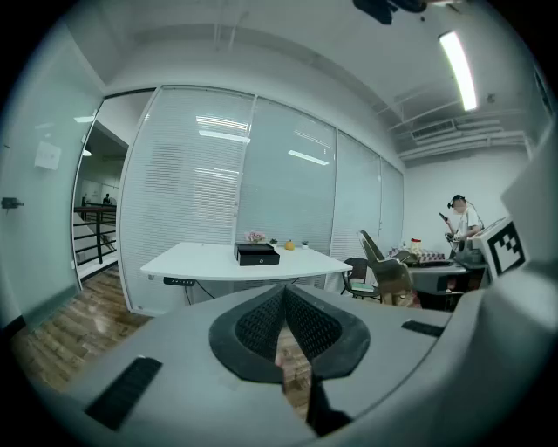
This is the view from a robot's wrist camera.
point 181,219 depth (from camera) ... 0.94 meters
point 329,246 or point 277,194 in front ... Point 277,194
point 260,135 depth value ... 1.13 meters
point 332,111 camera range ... 1.43 meters
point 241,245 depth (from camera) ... 0.82 meters
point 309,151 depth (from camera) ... 1.32 meters
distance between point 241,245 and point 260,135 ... 1.04 meters
